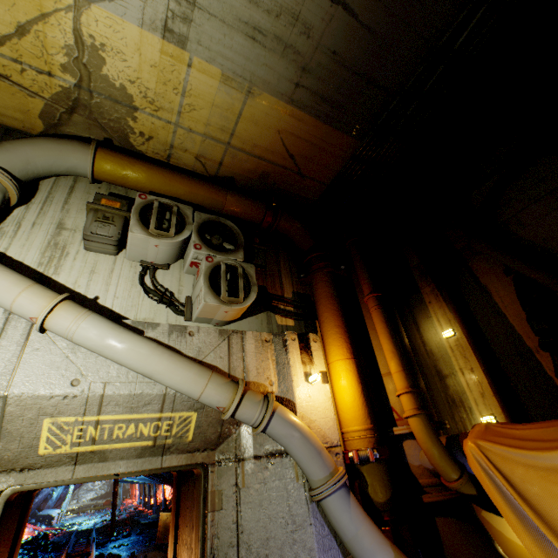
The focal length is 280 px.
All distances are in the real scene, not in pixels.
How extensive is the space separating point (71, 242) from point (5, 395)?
2.07 m

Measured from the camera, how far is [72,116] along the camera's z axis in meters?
4.26

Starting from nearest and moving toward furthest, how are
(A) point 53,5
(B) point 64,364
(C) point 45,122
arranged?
(B) point 64,364 < (A) point 53,5 < (C) point 45,122

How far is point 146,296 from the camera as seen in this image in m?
3.95

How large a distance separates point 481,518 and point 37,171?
25.7 feet

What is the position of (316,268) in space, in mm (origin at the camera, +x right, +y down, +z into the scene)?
(691, -199, 5086)

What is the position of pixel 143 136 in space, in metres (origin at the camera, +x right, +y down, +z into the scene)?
(-2.25, -2.37, 4.63)

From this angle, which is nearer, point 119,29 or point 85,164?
point 119,29

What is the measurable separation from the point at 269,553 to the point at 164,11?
20.8 ft

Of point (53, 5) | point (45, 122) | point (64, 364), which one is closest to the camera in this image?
point (64, 364)

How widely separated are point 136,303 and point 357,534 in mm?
3664

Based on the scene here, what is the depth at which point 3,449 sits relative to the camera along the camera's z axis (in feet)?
8.58

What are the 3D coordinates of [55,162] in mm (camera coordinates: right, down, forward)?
(-3040, -1582, 3793)

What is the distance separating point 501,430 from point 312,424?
82.9 inches

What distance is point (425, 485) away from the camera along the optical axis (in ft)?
11.8

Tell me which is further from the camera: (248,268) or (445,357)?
(445,357)

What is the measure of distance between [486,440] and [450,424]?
1.86m

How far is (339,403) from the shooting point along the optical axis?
4.01 meters

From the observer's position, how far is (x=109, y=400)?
294cm

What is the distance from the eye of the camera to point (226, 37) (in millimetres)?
3680

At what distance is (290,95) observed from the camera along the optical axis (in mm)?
4363

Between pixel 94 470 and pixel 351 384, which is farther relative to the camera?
pixel 351 384

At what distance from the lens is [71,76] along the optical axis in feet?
12.6
